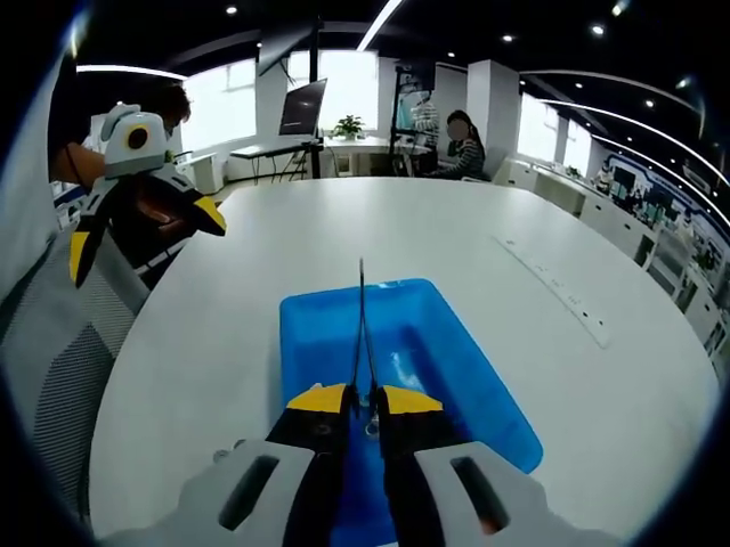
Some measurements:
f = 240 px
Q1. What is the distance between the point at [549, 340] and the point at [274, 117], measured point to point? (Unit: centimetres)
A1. 468.1 cm

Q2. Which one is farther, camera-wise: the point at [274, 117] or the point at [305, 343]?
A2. the point at [274, 117]

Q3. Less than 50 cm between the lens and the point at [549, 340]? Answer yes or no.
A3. yes

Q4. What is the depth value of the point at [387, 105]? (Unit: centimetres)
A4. 350.1 cm

